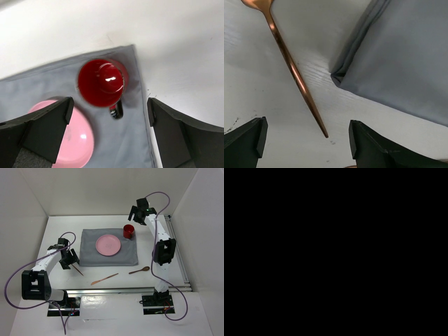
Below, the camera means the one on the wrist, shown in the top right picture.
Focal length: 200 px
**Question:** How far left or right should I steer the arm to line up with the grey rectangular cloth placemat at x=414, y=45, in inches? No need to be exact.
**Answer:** right 4 inches

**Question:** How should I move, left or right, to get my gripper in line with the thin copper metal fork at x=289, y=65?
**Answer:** left

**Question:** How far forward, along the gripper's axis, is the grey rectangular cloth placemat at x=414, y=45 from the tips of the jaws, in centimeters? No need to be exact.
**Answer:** 7 centimeters

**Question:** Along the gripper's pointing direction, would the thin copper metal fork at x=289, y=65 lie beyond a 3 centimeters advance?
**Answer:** yes

